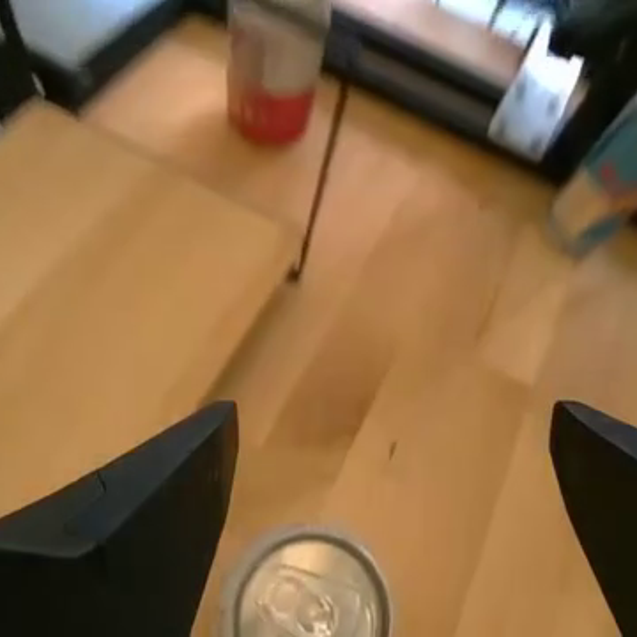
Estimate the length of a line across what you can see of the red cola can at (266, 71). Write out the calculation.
Real size ≈ 6.3 cm
Edges: (228, 70), (319, 73)
Size in the image = √((319 − 228)² + (73 − 70)²) = 91 px
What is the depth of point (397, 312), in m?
0.40
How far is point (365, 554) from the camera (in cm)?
31.3
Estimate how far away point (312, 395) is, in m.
0.36
